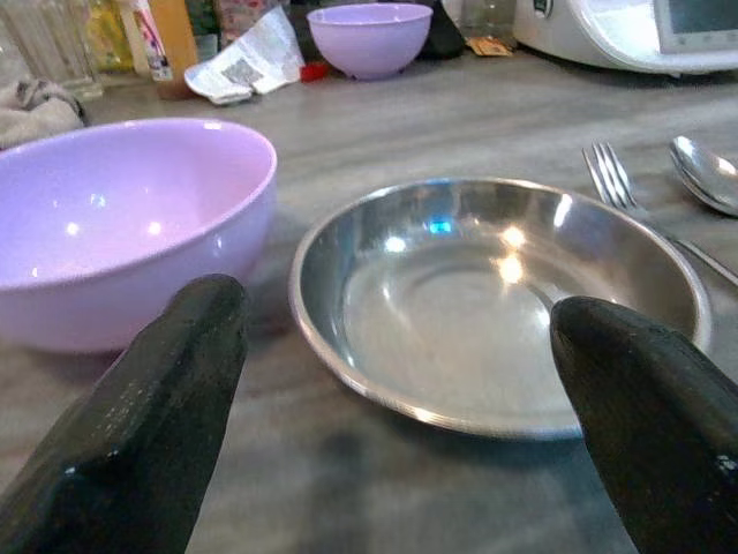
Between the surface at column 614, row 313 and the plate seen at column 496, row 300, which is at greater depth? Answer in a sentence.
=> Between the surface at column 614, row 313 and the plate seen at column 496, row 300, the more distant from the lens is the plate seen at column 496, row 300.
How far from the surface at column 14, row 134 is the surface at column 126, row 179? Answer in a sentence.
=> Taking depth into account, the surface at column 126, row 179 and the surface at column 14, row 134 are 0.220 metres apart.
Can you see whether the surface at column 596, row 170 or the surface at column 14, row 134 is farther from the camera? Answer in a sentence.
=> Between the surface at column 596, row 170 and the surface at column 14, row 134, the object deeper in the scene is the surface at column 14, row 134.
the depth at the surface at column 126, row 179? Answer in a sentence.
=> By my estimate, the surface at column 126, row 179 is 0.244 metres from the camera.
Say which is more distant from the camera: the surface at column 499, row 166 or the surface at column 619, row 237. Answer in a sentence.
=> In this photo, of the surface at column 499, row 166 and the surface at column 619, row 237, the more distant one is the surface at column 499, row 166.
